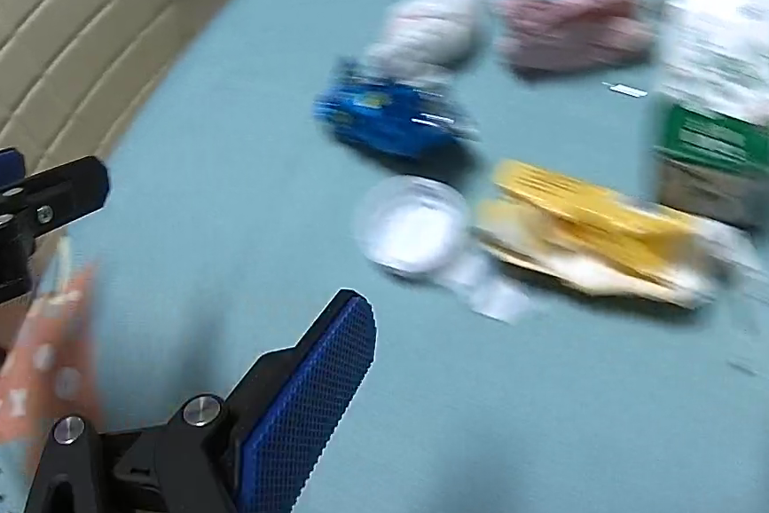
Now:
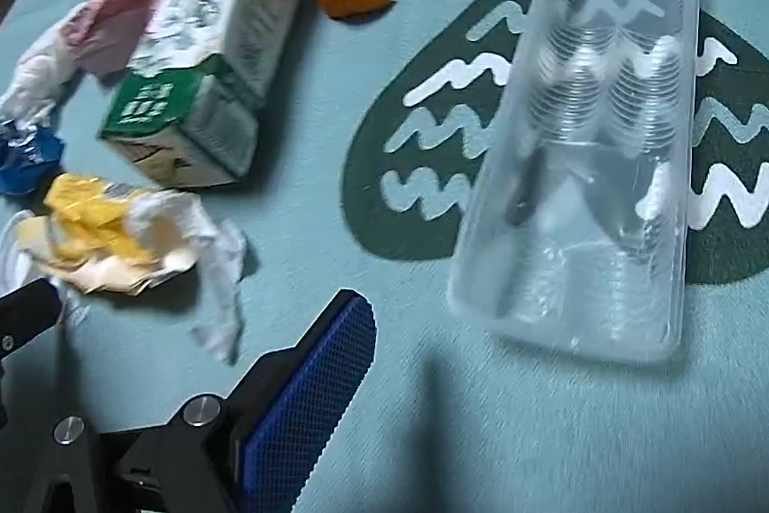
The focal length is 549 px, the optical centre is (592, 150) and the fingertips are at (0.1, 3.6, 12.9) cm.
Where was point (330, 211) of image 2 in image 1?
out of view
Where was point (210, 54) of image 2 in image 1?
out of view
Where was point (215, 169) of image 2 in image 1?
[742, 209]
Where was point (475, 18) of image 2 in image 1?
out of view
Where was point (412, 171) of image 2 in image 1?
out of view
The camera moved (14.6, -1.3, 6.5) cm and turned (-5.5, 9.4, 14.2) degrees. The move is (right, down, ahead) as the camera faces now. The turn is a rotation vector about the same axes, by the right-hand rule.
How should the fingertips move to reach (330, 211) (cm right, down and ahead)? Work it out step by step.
Match in image 1: out of view, so can't triangulate
Depth by eye: about 15.4 cm
Right of the camera: about -8.0 cm
Down from the camera: about 1.9 cm
From the fingertips = (right, down, depth) - fingertips = (-8.0, 1.9, 15.4) - (0.1, 3.6, 12.9) = (-8.1, -1.7, 2.5) cm
Is that point where the fingertips would close? no
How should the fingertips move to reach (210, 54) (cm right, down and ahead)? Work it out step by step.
Match in image 1: out of view, so can't triangulate
Depth by eye: about 13.7 cm
Right of the camera: about -11.7 cm
Down from the camera: about -2.9 cm
From the fingertips = (right, down, depth) - fingertips = (-11.7, -2.9, 13.7) - (0.1, 3.6, 12.9) = (-11.8, -6.5, 0.8) cm
Is that point where the fingertips would close? no
